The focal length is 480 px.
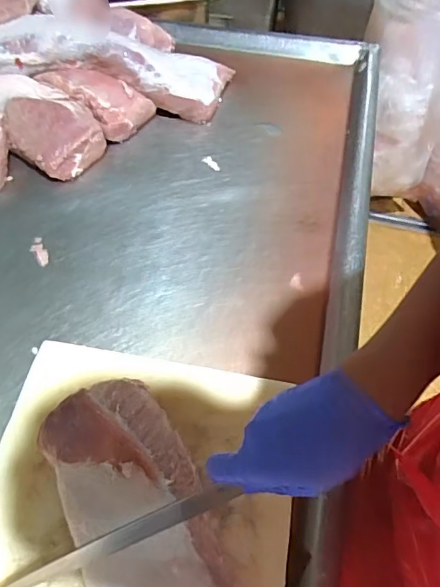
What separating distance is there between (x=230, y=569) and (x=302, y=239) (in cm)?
43.9

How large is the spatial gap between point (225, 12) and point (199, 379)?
2.045m

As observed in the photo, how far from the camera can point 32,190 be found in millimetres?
741

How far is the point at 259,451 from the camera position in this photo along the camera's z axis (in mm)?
344

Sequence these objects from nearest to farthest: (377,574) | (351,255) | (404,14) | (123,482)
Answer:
(123,482) → (377,574) → (351,255) → (404,14)

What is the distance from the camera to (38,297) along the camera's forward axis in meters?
0.625

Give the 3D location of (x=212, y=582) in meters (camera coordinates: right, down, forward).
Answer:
(-0.006, 0.239, 0.384)

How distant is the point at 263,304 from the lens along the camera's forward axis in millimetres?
624

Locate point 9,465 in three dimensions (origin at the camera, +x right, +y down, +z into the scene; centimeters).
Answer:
(-21.4, 17.5, 47.2)

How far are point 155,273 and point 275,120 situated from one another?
395mm

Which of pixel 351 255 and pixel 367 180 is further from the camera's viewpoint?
pixel 367 180

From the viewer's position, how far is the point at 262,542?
447mm

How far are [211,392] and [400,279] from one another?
1.390 meters

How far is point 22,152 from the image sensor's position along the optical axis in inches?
29.35

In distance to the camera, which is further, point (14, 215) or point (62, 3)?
point (62, 3)

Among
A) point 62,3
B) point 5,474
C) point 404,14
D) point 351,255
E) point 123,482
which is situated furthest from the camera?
point 404,14

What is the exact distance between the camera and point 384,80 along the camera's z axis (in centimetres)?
140.0

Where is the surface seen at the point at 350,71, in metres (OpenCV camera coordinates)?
(0.253, -0.431, 0.952)

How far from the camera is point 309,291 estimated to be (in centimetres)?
63.4

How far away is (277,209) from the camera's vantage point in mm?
731

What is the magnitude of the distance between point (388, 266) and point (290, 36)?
3.306 ft

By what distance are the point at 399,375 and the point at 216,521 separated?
23.1 cm

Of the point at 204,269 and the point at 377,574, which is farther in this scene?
the point at 204,269
